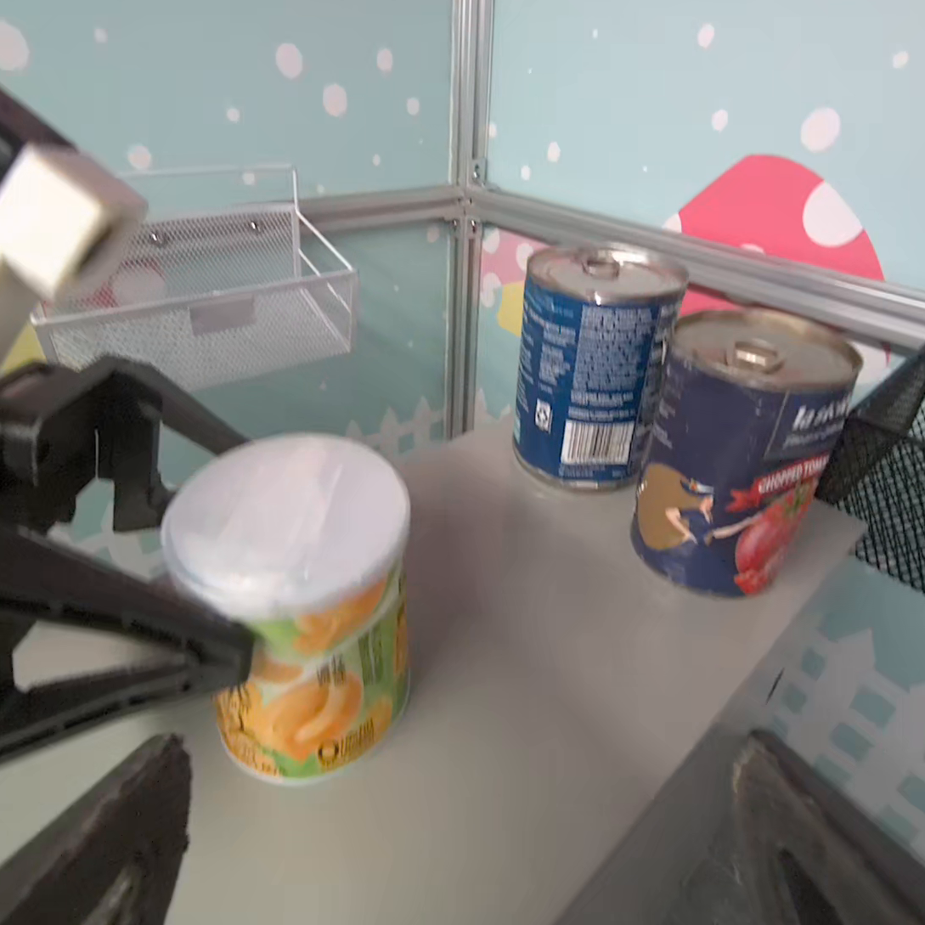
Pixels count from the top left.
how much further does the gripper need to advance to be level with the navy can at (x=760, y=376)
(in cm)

14.3 cm

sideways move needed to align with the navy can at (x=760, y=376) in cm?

11.7 cm to the right

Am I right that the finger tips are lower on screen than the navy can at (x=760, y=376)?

yes

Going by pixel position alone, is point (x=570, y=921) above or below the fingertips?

below

